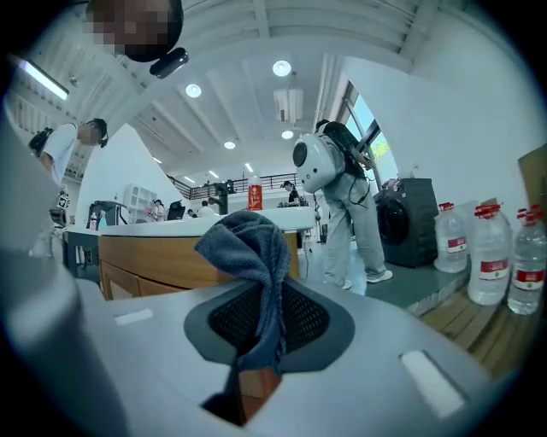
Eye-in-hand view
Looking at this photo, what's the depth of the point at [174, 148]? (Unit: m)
5.995 meters
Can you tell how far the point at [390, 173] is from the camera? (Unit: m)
2.218 meters
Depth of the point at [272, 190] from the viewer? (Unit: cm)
652.2 centimeters
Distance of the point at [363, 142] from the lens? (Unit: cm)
276.4 centimeters
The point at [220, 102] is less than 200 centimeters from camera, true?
no
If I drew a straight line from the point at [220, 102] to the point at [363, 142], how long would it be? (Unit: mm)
5669 millimeters
